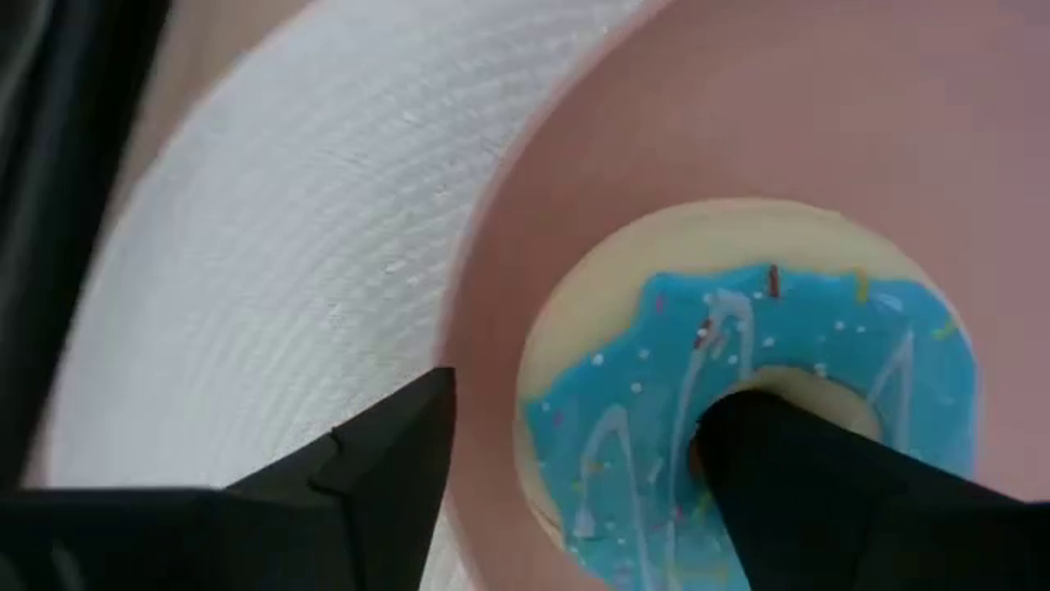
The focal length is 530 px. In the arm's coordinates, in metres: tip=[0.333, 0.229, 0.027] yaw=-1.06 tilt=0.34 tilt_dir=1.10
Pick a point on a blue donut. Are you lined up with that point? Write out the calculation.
Blue donut: at (657, 375)
Where the gripper would land: (578, 394)
Gap right in the picture ≈ 0.015 m
Gap up in the picture ≈ 0.008 m
Picture right, in the arm's axes = (cos(yaw), sin(yaw)) = (cos(-1.06), sin(-1.06)) = (0.489, -0.872)
Picture up, in the arm's axes = (-sin(yaw), cos(yaw)) = (0.872, 0.489)
Move = gap right × picture right + gap up × picture up = 0.015 × (0.489, -0.872) + 0.008 × (0.872, 0.489) = (0.014, -0.009) m
Goal = tip + move = (0.333, 0.229) + (0.014, -0.009) = (0.347, 0.220) m
Length of the move = √(0.014² + (-0.009)²) = 0.017 m
Lined up (within 0.02 m)? 0.017 < 0.02, so yes
